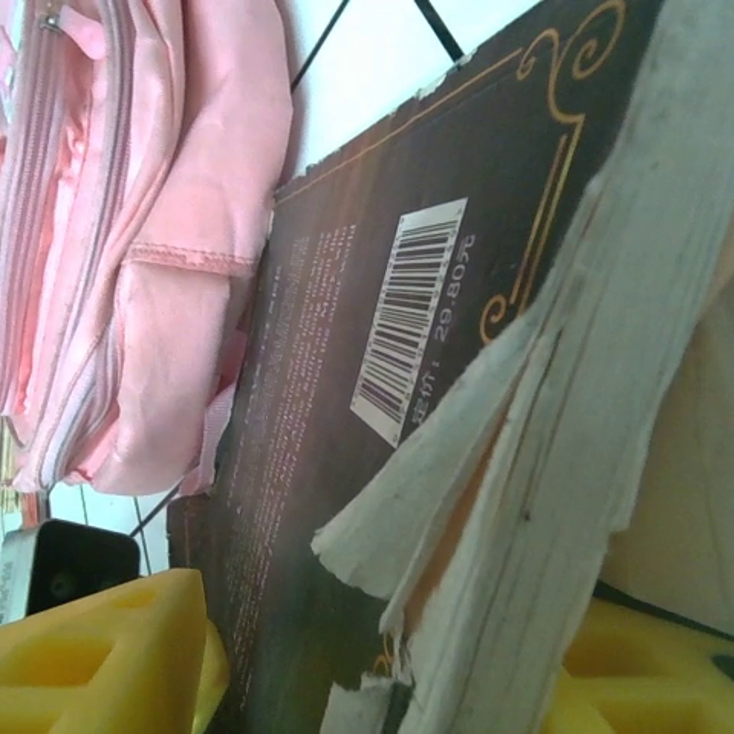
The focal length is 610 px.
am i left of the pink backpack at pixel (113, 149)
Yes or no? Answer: no
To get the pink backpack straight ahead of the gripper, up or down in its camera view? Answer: Go up to aim at the pink backpack.
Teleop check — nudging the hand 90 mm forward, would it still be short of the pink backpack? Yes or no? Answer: yes
